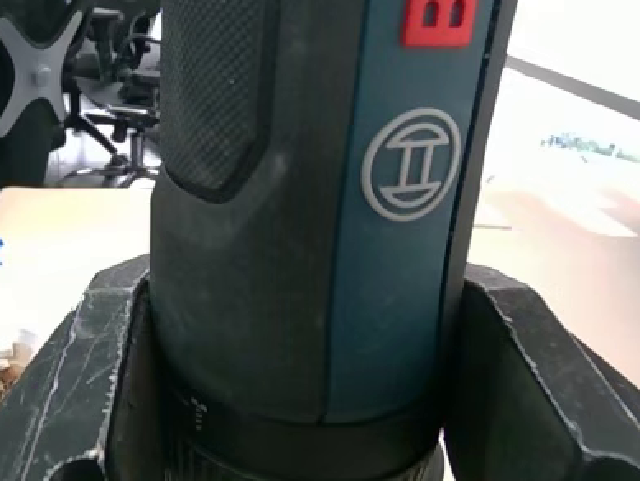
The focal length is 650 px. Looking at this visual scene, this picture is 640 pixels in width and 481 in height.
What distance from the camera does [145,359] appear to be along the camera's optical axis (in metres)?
0.072

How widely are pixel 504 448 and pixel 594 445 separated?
1.1 centimetres

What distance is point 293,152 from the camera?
0.058 metres

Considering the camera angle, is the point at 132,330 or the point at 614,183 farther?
the point at 614,183

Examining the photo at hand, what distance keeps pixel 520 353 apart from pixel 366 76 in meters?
0.032

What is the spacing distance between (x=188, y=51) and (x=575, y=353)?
4.9 cm

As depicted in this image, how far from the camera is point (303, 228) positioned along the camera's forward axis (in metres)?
0.060

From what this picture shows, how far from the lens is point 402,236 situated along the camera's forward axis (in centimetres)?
6.3

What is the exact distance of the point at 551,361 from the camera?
0.067m

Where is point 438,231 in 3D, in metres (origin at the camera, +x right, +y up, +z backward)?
(0.012, 0.001, -0.066)

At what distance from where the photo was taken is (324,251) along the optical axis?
0.061m

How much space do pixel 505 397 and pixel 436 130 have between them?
29 millimetres

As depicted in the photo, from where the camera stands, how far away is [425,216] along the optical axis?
64 mm

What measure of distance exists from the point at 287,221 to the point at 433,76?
19mm

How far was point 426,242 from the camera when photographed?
66 millimetres

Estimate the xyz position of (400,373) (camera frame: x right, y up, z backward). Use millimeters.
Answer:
(9, -14, -72)

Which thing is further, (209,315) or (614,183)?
(614,183)

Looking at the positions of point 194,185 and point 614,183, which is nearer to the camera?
point 194,185

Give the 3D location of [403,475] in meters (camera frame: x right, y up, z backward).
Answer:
(0.010, -0.028, -0.079)

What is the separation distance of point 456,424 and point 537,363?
0.019 m

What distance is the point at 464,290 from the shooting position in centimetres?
8.1
